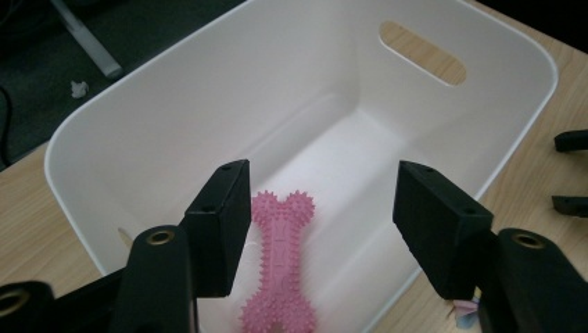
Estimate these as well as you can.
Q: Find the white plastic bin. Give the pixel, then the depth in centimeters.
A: x=125, y=125, 19.3 cm
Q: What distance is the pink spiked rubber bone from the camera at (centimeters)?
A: 23.9
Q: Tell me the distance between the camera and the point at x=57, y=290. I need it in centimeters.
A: 25.8
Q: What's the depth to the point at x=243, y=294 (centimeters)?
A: 25.2
